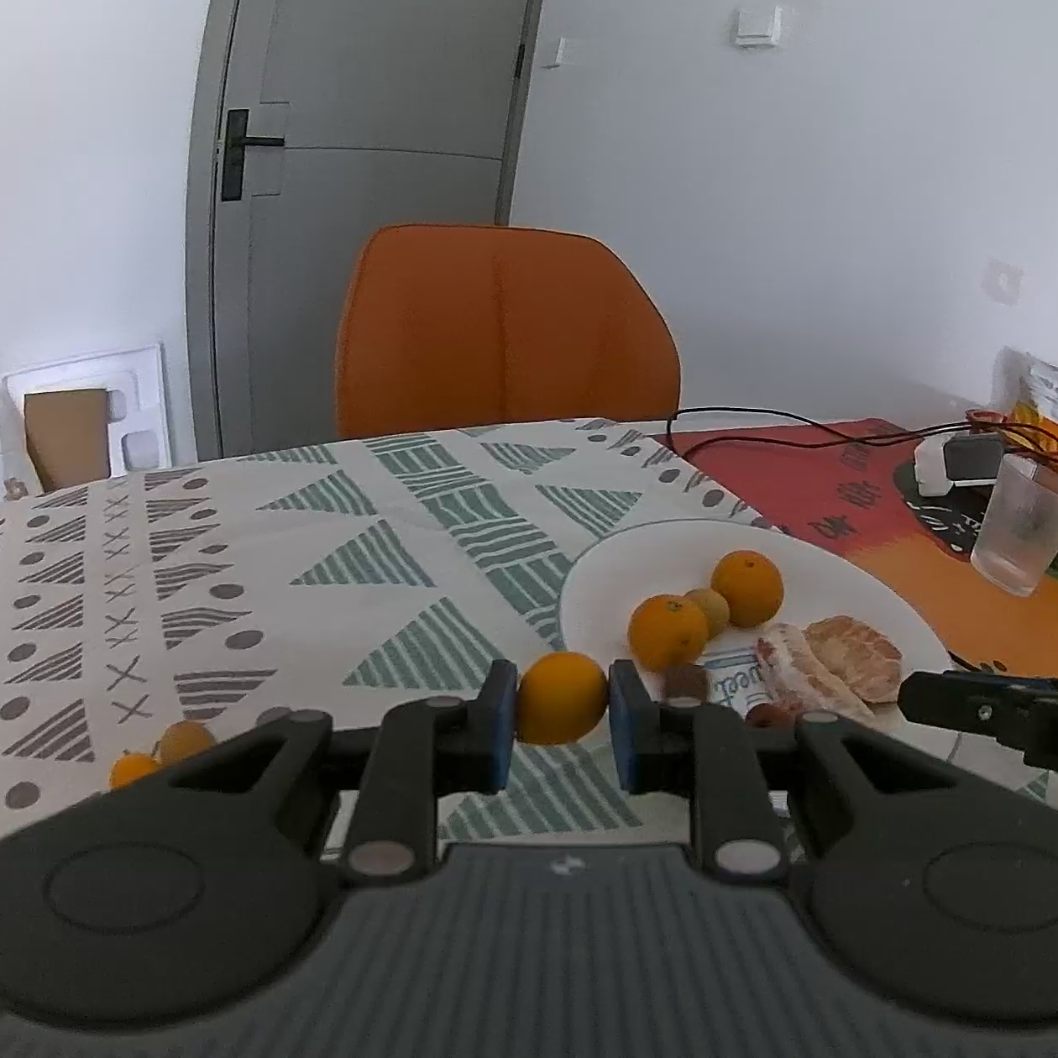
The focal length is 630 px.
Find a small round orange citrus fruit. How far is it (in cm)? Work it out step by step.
Position in the image: (667, 627)
Edges: (629, 642), (707, 619)
Apparent size = sqrt((707 - 629)^2 + (642 - 619)^2) = 81 px
True size ≈ 3.8 cm
Depth = focal length * true size / apparent size = 630 * 3.8 / 81 = 29.6 cm
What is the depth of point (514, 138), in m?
1.501
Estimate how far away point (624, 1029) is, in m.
0.037
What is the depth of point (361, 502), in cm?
39.3
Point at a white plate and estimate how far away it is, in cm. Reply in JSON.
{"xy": [672, 555], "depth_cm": 34.7}
